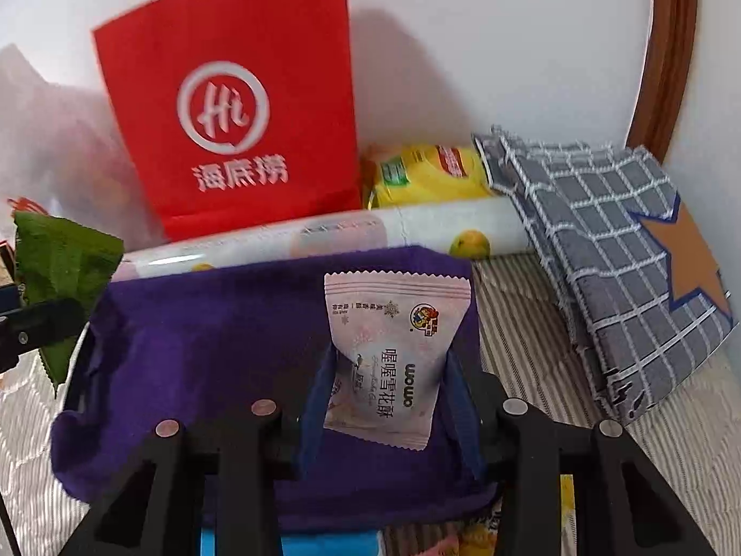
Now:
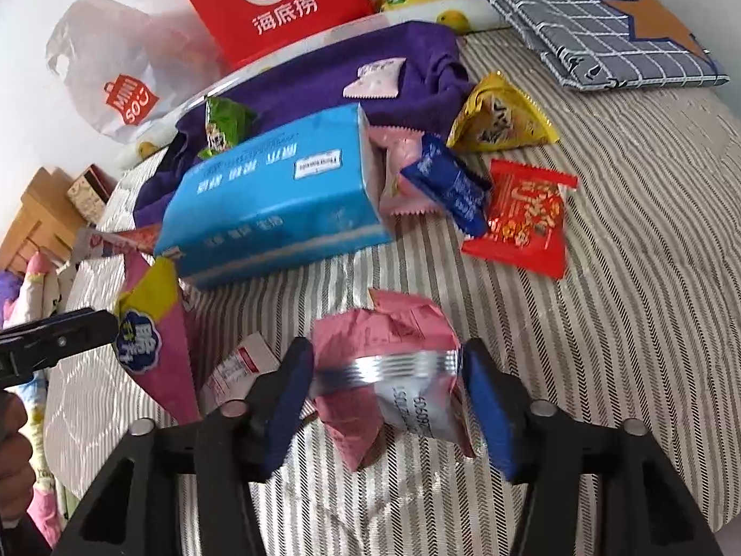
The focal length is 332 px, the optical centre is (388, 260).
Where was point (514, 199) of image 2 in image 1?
out of view
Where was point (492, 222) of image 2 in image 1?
out of view
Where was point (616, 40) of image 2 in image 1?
[659, 317]
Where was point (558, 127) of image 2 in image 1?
hidden
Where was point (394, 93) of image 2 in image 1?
hidden
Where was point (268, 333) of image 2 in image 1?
out of view
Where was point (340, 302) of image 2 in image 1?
out of view
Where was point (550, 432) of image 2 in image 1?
on the gripper
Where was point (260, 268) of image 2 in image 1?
out of view
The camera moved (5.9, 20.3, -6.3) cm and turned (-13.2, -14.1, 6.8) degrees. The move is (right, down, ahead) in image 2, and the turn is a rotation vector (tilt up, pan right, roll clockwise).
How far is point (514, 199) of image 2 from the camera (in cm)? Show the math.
Same point in image 1: out of view, so can't triangulate
Depth by eye ~ 16.8 cm
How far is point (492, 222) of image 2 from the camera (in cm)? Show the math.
Same point in image 1: out of view, so can't triangulate
Depth by eye ~ 16.6 cm
